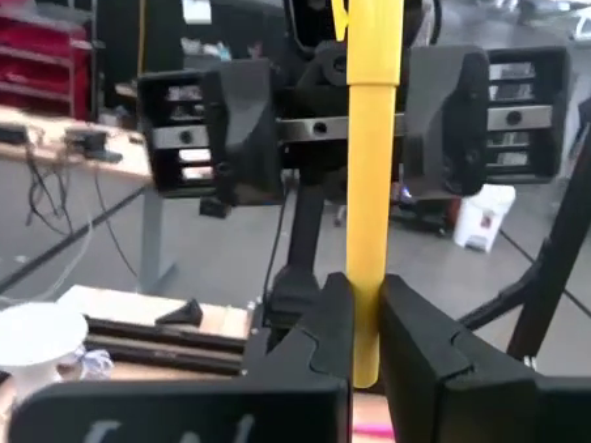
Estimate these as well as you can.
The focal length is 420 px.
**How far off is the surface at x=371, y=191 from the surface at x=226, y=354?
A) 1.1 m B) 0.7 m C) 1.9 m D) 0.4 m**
B

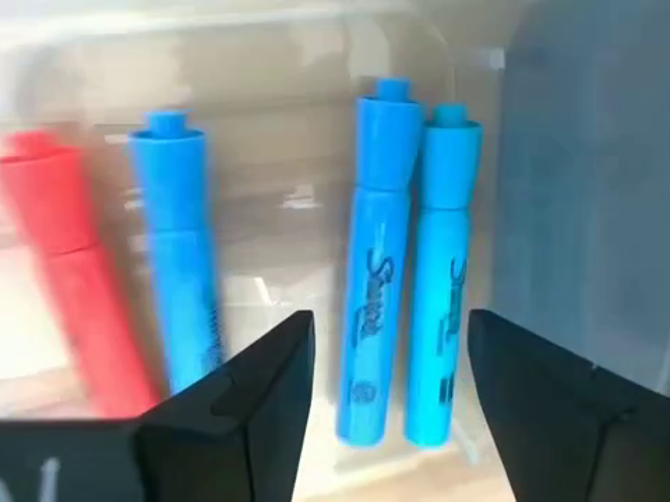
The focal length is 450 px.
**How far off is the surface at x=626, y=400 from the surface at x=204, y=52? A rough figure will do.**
0.1 m.

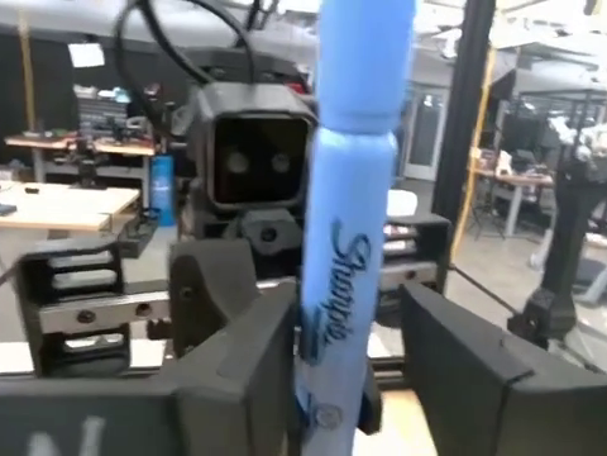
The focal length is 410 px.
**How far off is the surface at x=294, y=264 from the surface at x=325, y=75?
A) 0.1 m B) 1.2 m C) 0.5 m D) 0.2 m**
A

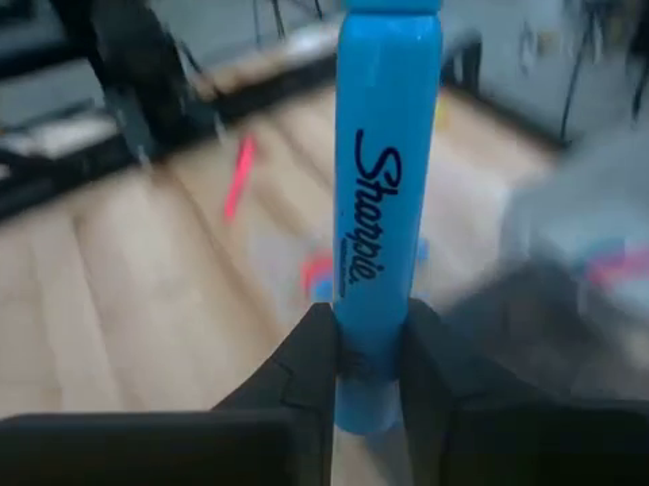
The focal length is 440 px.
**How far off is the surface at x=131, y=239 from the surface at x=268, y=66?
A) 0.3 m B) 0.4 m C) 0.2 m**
B

